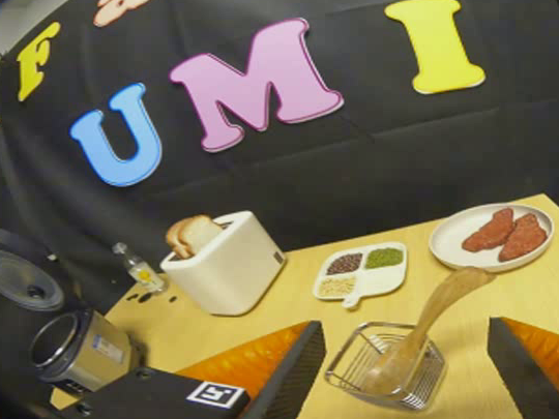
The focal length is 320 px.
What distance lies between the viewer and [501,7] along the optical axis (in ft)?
1.28

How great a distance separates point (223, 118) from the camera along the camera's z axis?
0.70 meters

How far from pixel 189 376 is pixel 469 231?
1.620ft

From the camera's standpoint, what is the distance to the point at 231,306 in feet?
1.76

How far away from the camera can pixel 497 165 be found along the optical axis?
562 mm

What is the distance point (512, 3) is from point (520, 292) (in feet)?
2.18

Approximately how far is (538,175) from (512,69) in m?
0.30

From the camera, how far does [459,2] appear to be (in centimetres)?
42.2

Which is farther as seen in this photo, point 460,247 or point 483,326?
point 460,247

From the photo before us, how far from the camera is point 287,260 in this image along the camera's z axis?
2.200 feet

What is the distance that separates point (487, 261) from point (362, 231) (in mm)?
387

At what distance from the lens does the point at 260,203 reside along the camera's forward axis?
78.3 centimetres

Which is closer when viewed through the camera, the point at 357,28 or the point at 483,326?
the point at 483,326

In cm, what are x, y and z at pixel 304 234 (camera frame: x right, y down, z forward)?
(6.4, 7.0, 78.7)

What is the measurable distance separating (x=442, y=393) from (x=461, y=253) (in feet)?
0.85

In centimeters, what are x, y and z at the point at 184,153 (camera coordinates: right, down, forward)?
(-26.5, -16.1, 78.2)

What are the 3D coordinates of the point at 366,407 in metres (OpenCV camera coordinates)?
(0.066, 0.231, 0.252)

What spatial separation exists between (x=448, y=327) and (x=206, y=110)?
69.9cm

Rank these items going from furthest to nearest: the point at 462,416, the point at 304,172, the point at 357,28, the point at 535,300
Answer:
1. the point at 304,172
2. the point at 357,28
3. the point at 535,300
4. the point at 462,416

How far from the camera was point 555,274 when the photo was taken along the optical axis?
0.26m

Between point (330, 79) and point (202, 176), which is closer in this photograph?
point (330, 79)

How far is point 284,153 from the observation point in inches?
27.59

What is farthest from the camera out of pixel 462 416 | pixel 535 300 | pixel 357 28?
pixel 357 28
